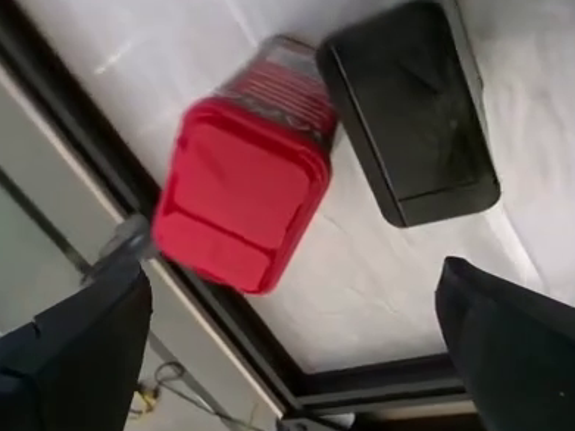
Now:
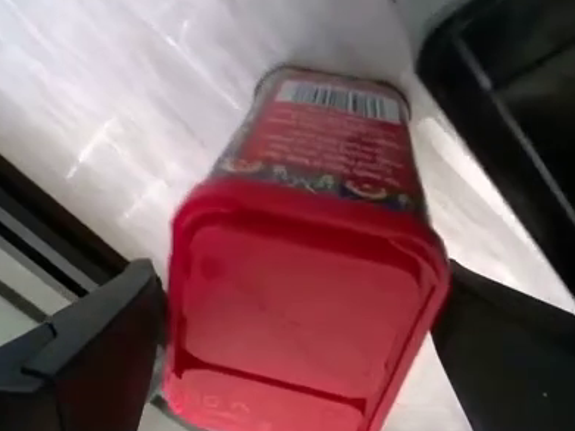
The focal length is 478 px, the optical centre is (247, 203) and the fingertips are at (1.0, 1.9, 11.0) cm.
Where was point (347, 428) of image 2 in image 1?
[259, 269]
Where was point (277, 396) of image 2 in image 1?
[221, 239]
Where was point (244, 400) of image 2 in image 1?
[201, 239]
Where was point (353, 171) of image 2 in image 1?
[294, 112]
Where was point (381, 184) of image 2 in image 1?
[308, 123]
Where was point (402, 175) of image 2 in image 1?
[324, 123]
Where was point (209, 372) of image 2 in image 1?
[184, 217]
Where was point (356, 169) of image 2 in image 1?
[296, 112]
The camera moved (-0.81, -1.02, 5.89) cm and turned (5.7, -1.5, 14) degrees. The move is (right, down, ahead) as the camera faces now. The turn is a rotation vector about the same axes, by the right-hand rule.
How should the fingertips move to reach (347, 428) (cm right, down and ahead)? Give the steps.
Same point in image 1: (259, 269)
Lens distortion: small
Corrected for the turn = (259, 269) rotated by (-5.7, 1.5, -14) degrees = (294, 311)
Shift in y = 311 - 428 = -117 px
Pixels from centre = 311 - 203 = 108 px
Depth = (focal length · move down - pixels from centre · move ahead) / shift = (478 · (-1.02) - 108 · 5.89) / (-117) = (-487.56 - 636.12) / (-117) = -1123.68 / (-117) = 9.6 cm
Right of the camera = (x - centre x) · depth / focal length = (347 - 247) · 9.6 / 478 = 2.0 cm
Down from the camera = (y - centre y) · depth / focal length = (428 - 203) · 9.6 / 478 = 4.5 cm
From the fingertips = (right, down, depth) - fingertips = (2.0, 4.5, 9.6) - (1.0, 1.9, 11.0) = (1.0, 2.6, -1.4) cm
Between the fingers? no
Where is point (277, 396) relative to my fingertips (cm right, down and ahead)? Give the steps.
Same point in image 1: (221, 239)
Lens distortion: small
Corrected for the turn = (221, 239) rotated by (-5.7, 1.5, -14) degrees = (249, 291)
Shift in y = 291 - 396 = -105 px
Pixels from centre = 291 - 203 = 88 px
Depth = (focal length · move down - pixels from centre · move ahead) / shift = (478 · (-1.02) - 88 · 5.89) / (-105) = (-487.56 - 518.32) / (-105) = -1005.88 / (-105) = 9.6 cm
Right of the camera = (x - centre x) · depth / focal length = (277 - 247) · 9.6 / 478 = 0.6 cm
Down from the camera = (y - centre y) · depth / focal length = (396 - 203) · 9.6 / 478 = 3.9 cm
From the fingertips = (right, down, depth) - fingertips = (0.6, 3.9, 9.6) - (1.0, 1.9, 11.0) = (-0.4, 2.0, -1.4) cm
Between the fingers? maybe
